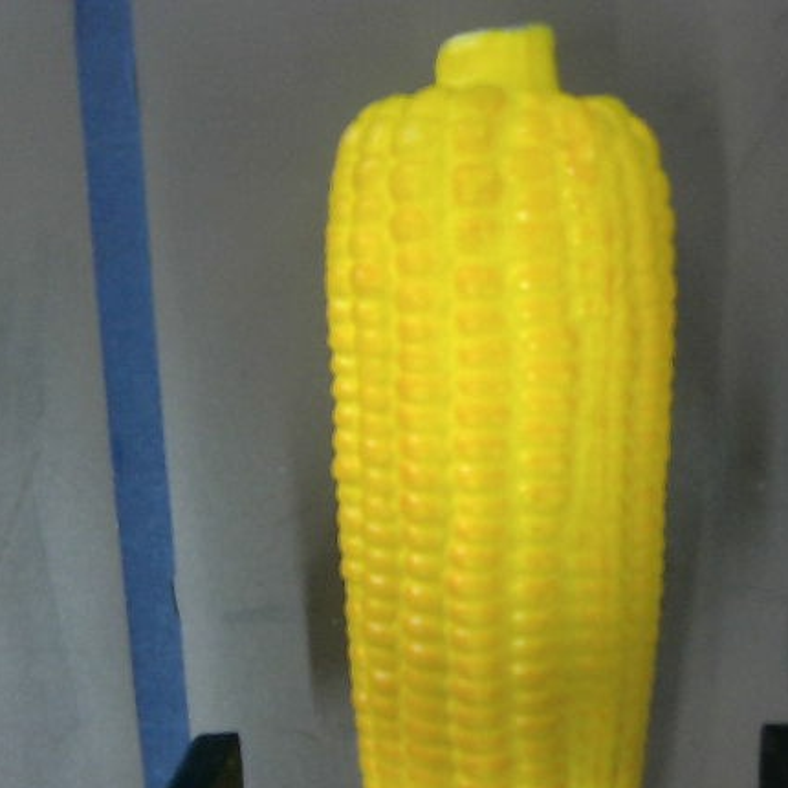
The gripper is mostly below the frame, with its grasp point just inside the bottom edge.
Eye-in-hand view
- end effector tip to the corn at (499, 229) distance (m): 0.100
